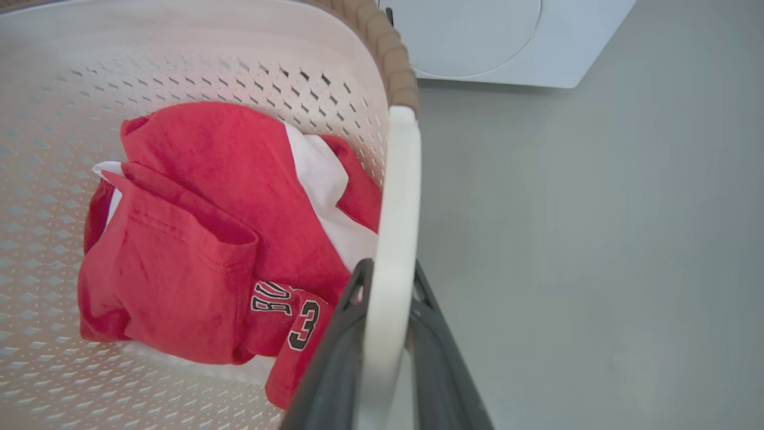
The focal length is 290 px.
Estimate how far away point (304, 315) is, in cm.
16.9
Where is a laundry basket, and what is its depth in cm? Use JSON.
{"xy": [107, 60], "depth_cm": 16.7}
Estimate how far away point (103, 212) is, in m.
0.210
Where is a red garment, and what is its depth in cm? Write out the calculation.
Location: (216, 275)
Edges: (179, 356), (263, 115)
Apparent size = √((263 - 179)² + (356 - 115)²) = 255 px
True size ≈ 15.8 cm
Distance = focal length × true size / apparent size = 290 × 15.8 / 255 = 18.0 cm
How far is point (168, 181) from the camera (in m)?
0.183
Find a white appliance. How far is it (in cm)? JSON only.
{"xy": [505, 28], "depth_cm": 20.7}
